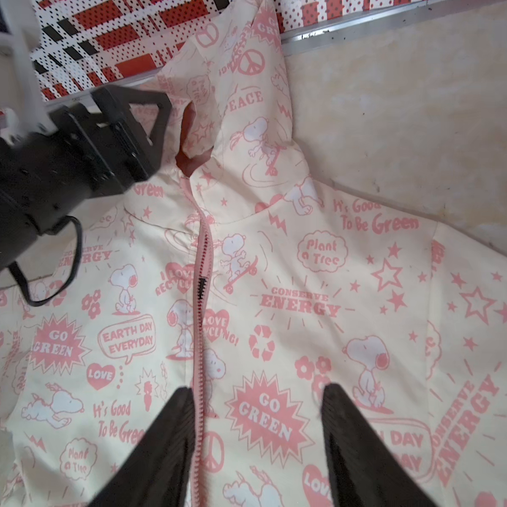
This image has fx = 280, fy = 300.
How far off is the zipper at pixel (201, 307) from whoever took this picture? around 296 mm
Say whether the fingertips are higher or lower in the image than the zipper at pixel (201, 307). lower
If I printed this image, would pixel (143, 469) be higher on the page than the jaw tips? no
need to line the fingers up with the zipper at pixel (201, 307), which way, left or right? left
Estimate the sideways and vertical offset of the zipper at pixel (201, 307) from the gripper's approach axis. 55 mm to the left, 94 mm down
